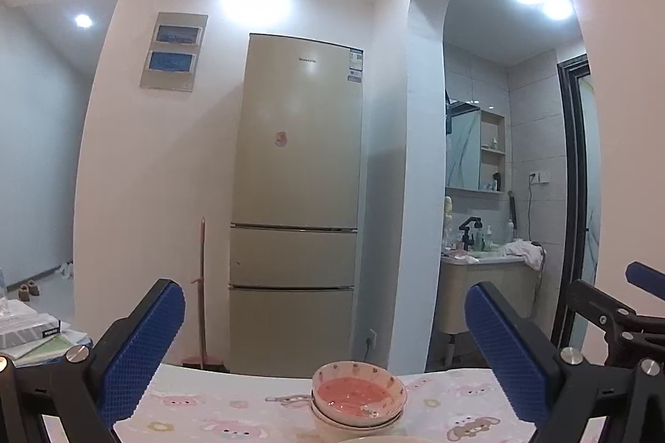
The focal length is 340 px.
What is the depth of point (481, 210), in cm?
217.4
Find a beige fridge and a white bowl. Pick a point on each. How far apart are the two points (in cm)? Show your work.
Beige fridge: at (297, 152), depth ≈ 135.6 cm
White bowl: at (349, 371), depth ≈ 41.7 cm
Gap in the image plane ≈ 41.5 cm
Depth gap = 135.6 - 41.7 = 93.9 cm
Total distance = sqrt(gap in the image plane^2 + depth gap^2) = sqrt(41.5^2 + 93.9^2) = 102.7 cm
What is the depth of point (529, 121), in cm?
215.9
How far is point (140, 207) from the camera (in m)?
1.62
